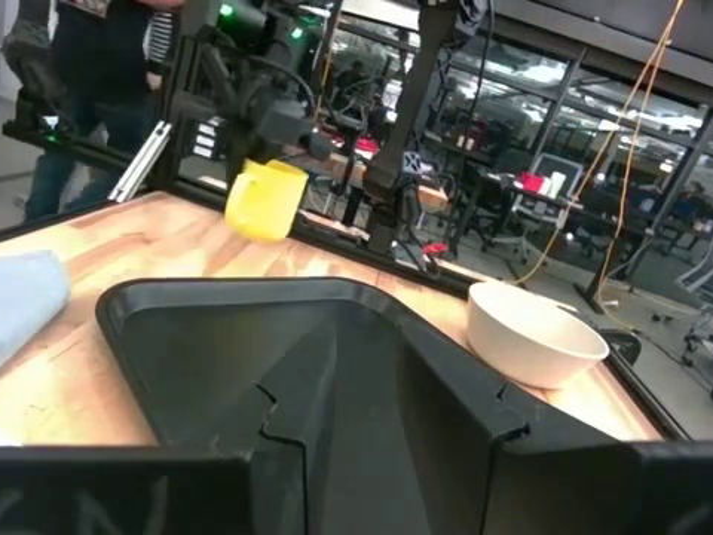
the surface at (0, 180) observed depth (metres): 2.5
the surface at (584, 60) distance from the surface at (103, 296) (metres): 4.4
the surface at (551, 271) z distance from camera (metres): 4.0
distance from camera to the surface at (260, 223) (metres): 0.6
the surface at (103, 296) distance from viewpoint (metres): 0.4
the surface at (584, 60) depth (from camera) (metres): 3.9
sensor-to-surface at (514, 152) distance (metres): 4.0
